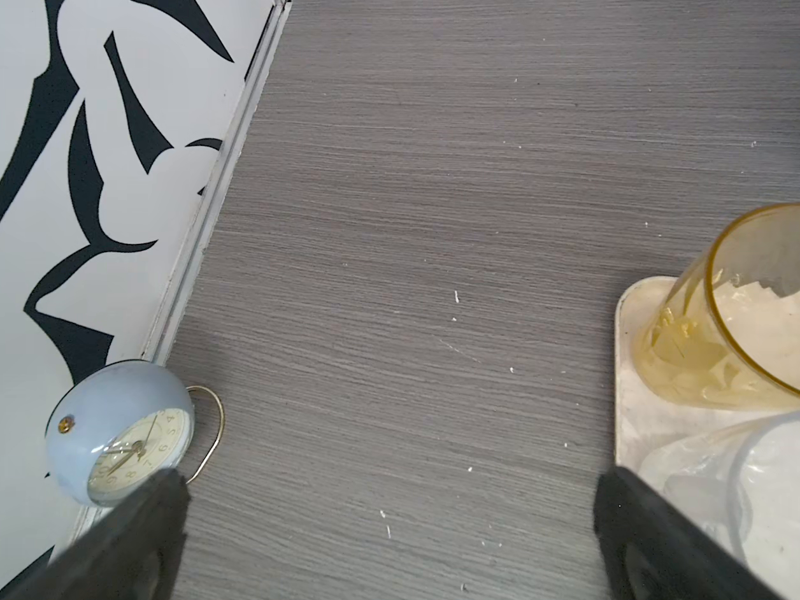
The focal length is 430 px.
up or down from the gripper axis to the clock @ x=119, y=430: Down
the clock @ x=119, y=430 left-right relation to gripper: Left
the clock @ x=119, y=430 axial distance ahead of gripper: 0.129 m
